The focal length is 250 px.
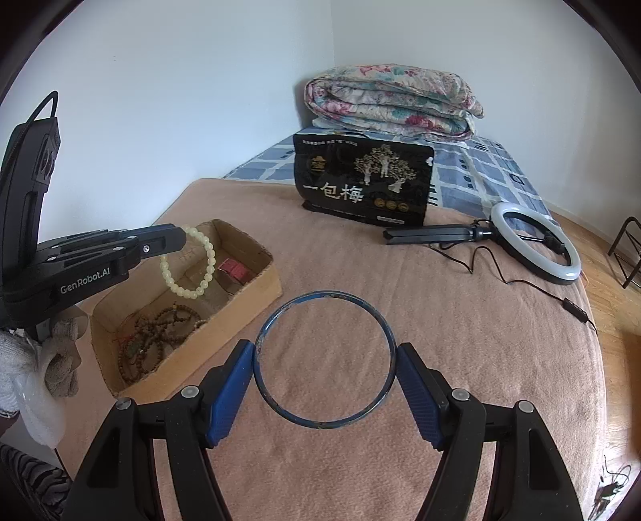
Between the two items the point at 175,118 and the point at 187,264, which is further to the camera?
the point at 175,118

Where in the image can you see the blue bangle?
(325, 359)

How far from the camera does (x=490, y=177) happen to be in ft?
2.042

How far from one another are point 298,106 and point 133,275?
1.007 meters

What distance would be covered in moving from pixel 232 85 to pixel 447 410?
86.7 cm

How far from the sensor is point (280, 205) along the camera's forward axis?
485 millimetres

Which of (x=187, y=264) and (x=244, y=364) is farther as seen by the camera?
(x=187, y=264)

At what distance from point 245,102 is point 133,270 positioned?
669mm

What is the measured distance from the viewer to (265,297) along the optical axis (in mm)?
300

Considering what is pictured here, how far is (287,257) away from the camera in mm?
379

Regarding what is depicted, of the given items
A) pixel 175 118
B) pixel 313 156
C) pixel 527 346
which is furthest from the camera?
pixel 175 118

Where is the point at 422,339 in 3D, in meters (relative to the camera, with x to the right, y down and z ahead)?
(0.118, 0.073, 0.270)

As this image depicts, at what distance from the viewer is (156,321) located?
0.287m

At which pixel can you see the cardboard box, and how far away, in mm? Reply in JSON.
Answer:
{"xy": [257, 297], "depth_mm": 284}

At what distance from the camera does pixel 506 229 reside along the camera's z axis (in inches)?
14.29

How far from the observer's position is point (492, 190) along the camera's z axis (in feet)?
1.799

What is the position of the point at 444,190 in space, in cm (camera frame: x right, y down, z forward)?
(30.2, -21.6, 53.2)

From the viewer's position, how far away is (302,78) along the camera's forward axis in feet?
2.805

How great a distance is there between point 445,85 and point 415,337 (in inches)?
36.70
